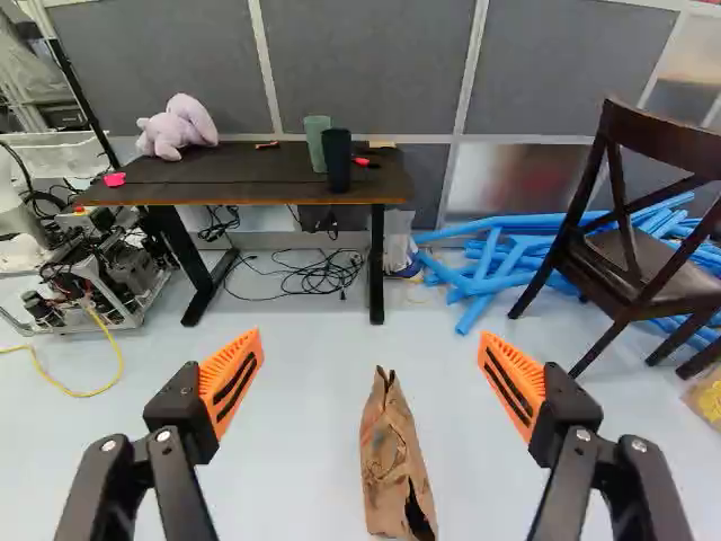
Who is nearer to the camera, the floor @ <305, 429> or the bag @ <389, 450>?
the bag

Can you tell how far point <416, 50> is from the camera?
115.3 centimetres

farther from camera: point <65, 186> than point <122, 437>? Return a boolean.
true

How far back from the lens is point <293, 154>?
111.7 centimetres

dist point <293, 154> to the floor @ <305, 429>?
106.0 centimetres

